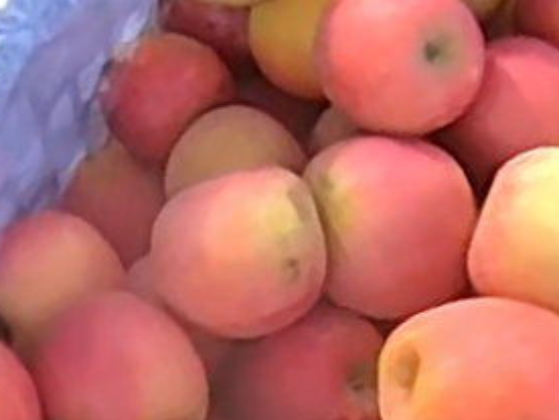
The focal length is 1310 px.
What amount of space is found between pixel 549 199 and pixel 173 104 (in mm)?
173

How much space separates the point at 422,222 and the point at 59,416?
0.487 feet

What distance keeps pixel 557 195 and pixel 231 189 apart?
0.11 m

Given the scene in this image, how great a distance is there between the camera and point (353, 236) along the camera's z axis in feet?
1.60

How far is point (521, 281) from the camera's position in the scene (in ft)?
1.50

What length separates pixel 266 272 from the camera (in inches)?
18.28

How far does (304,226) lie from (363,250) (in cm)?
2.8

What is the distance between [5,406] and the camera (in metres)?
0.44

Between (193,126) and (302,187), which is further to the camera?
(193,126)

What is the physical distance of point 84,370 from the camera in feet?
1.49

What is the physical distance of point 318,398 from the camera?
1.614ft

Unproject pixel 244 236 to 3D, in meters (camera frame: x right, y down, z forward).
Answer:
(-0.013, 0.009, 0.461)

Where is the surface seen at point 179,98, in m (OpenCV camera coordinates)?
(-0.043, -0.047, 0.557)

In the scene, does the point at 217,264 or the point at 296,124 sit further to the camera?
the point at 296,124

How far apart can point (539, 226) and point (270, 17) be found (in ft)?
0.52

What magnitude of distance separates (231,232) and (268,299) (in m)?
0.03

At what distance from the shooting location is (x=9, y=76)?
1.431 feet

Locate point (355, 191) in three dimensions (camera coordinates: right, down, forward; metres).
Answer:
(0.027, -0.007, 0.490)

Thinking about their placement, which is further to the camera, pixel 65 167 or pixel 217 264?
pixel 65 167

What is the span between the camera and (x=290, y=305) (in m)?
0.47

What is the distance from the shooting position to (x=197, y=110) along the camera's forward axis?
559 millimetres
